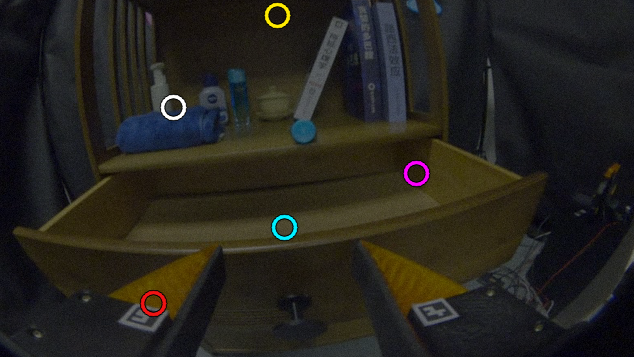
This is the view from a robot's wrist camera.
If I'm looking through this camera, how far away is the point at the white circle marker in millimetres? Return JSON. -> {"answer_mm": 602}
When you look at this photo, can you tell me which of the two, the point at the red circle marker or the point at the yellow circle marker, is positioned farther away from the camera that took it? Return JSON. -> {"answer": "point at the yellow circle marker"}
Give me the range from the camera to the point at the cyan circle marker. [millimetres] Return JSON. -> {"answer_mm": 369}
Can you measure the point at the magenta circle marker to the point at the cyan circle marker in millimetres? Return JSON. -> {"answer_mm": 248}
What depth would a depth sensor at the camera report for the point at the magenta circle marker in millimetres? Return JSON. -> {"answer_mm": 449}
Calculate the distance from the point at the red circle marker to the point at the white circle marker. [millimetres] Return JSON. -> {"answer_mm": 664}
